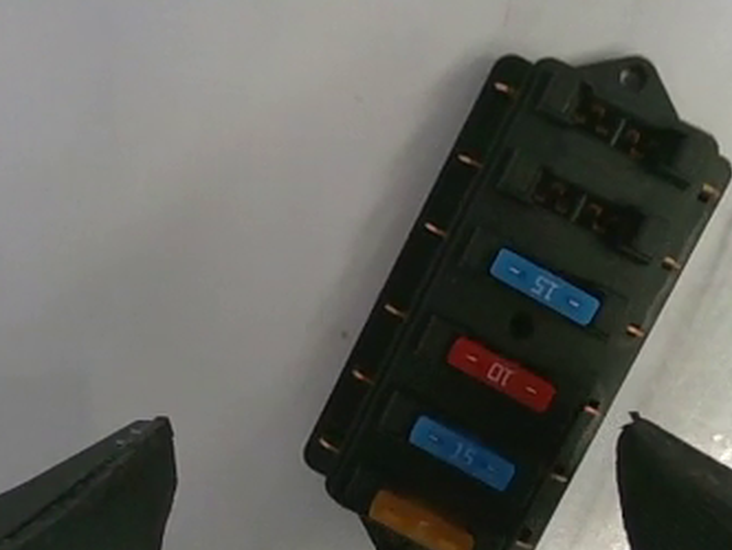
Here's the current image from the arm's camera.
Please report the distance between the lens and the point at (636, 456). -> Roughly 0.138 meters.
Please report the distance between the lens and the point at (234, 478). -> Roughly 0.187 meters.
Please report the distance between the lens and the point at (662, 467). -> Roughly 0.123 meters.
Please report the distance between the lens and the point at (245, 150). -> Roughly 0.185 meters.
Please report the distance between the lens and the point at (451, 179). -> Roughly 0.172 meters.
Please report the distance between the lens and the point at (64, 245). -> Roughly 0.189 meters.
